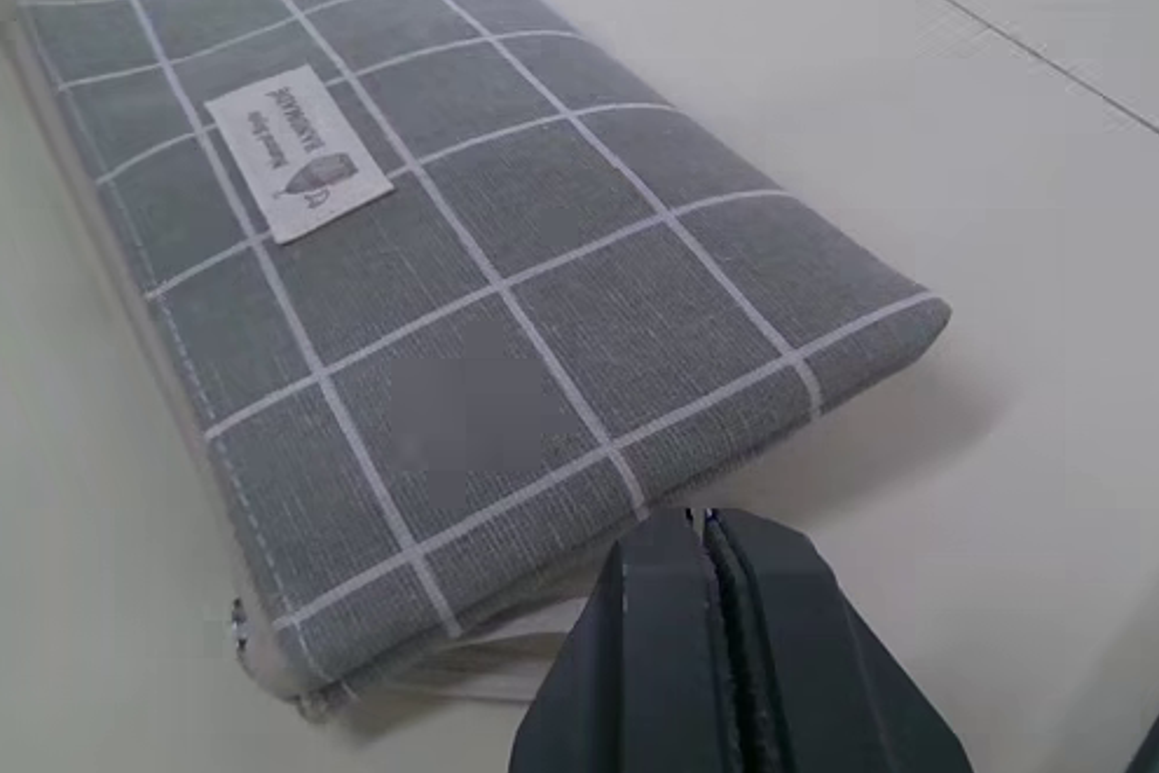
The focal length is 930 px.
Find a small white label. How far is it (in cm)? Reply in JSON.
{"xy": [312, 172], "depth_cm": 18.5}
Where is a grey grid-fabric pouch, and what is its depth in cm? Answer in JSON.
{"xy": [436, 394], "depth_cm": 15.2}
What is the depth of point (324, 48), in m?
0.216
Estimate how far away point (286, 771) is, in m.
0.127
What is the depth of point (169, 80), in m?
0.210
